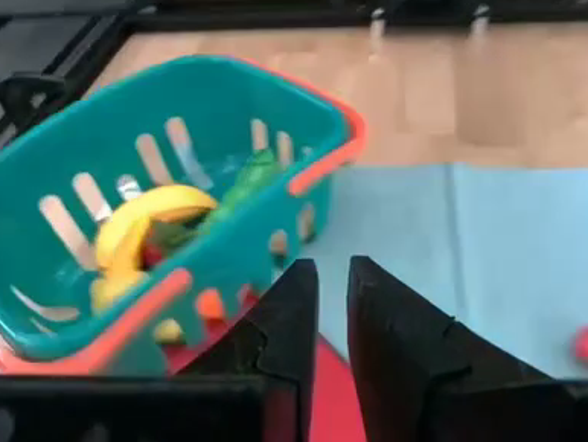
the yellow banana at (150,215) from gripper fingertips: 0.252m.
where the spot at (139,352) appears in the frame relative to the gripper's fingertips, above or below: Below.
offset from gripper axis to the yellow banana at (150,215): 0.105m left, 0.072m down.
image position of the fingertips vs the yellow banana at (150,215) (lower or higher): Lower.
